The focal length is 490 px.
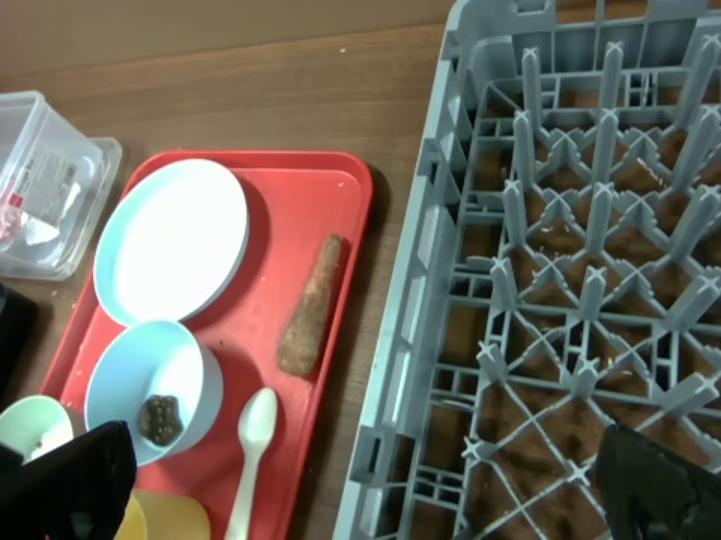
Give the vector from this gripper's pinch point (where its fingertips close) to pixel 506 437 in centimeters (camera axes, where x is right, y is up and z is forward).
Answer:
(9.5, -7.5, 22.2)

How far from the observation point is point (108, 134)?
2.041 feet

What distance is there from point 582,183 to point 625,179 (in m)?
0.030

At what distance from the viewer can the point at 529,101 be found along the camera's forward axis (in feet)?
1.195

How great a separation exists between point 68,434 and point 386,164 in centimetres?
35.9

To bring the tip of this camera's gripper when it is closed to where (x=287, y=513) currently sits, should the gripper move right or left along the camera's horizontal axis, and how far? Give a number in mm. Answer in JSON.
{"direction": "left", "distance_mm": 53}

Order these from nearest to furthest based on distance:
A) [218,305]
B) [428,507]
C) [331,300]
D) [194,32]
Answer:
[428,507]
[331,300]
[218,305]
[194,32]

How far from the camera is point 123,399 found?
42.8cm

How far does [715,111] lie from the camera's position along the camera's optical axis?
0.884 ft

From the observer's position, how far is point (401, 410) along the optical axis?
0.990 feet

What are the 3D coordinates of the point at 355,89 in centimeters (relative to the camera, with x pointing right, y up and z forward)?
(-0.5, 18.6, 50.1)

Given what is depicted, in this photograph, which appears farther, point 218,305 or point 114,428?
point 218,305

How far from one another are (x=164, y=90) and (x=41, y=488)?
25.10 inches

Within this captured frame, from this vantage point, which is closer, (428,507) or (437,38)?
(428,507)

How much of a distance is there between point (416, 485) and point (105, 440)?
283mm

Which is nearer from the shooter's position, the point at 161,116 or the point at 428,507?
the point at 428,507

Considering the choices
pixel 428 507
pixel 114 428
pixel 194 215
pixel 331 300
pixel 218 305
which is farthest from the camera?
pixel 194 215

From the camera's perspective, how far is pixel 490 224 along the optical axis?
0.384 m

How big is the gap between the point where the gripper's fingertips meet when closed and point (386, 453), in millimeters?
206

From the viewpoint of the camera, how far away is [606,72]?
12.79 inches

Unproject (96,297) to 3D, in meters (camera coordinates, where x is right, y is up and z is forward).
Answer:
(-0.278, -0.029, 0.514)

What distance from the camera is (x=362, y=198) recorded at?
0.434m

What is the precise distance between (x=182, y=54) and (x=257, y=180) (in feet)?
0.873

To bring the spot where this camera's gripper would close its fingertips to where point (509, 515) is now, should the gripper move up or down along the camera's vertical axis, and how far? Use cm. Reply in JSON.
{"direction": "down", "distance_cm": 11.8}

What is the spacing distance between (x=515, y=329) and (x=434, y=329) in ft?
0.188

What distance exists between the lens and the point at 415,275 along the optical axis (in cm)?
31.8

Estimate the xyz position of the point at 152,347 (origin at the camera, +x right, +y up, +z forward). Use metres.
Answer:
(-0.185, -0.069, 0.434)
